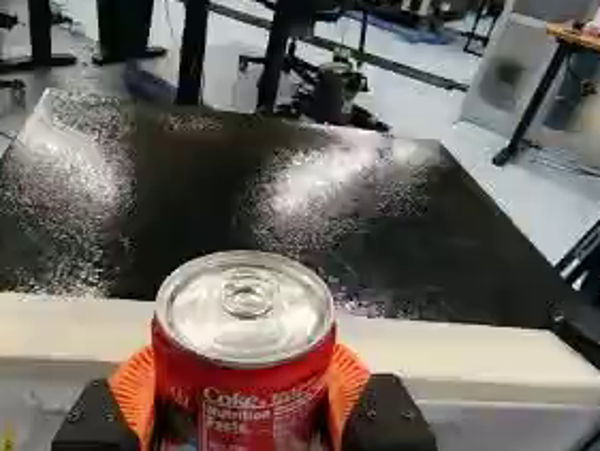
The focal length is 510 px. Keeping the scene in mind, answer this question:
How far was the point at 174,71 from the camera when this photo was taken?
321.9 centimetres

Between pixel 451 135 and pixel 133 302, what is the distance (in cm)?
328.3

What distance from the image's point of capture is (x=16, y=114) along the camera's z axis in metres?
2.227

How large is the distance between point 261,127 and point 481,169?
8.552ft

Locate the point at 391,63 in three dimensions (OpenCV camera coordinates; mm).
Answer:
(746, -1345, 4532)

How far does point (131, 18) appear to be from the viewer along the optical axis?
317.3 centimetres

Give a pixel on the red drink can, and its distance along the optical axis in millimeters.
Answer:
[244,430], 158 millimeters

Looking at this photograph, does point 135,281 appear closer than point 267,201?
Yes

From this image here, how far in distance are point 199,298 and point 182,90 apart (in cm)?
222.5

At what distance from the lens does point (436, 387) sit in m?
0.305

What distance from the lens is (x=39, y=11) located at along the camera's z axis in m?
2.642

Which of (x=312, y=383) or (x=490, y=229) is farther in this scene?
(x=490, y=229)

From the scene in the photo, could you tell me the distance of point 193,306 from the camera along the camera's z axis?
16.6 cm

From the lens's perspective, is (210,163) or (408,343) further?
(210,163)

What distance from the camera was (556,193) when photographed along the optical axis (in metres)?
2.917

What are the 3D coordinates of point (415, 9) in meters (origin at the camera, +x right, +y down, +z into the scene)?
(1.147, -2.184, 5.593)

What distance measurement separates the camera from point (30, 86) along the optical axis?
2.535 metres

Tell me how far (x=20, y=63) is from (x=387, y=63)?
292.0 cm
